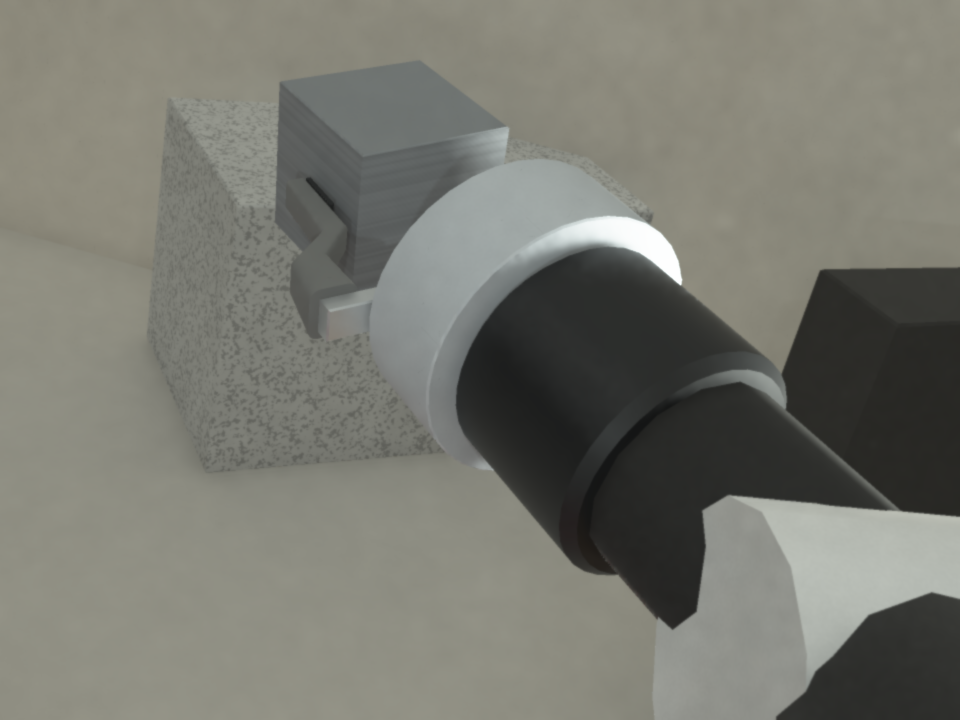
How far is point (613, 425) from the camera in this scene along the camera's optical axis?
0.910 feet

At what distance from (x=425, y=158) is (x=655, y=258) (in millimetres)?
79

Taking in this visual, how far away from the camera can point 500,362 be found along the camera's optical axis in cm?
30.3

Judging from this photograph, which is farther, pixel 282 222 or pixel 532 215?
pixel 282 222

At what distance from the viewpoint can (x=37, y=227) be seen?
3.053 metres

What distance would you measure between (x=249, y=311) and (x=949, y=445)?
1.191 m

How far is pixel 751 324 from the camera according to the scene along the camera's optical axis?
2.797 m

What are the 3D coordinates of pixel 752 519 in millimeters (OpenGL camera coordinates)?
(52, -31, -241)

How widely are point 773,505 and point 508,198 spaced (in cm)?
11.2

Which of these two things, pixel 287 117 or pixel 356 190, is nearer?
pixel 356 190

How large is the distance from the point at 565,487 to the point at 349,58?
99.93 inches

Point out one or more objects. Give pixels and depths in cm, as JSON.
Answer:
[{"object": "block", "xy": [379, 153], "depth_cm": 35.9}]

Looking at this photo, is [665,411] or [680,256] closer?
[665,411]

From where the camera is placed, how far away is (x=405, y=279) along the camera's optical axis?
0.322m

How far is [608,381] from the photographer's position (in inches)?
11.12

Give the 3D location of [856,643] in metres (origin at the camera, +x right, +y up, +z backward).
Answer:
(0.064, -0.048, -0.214)

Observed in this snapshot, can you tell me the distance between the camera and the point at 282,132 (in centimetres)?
39.6

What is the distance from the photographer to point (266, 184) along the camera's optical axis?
7.255 ft
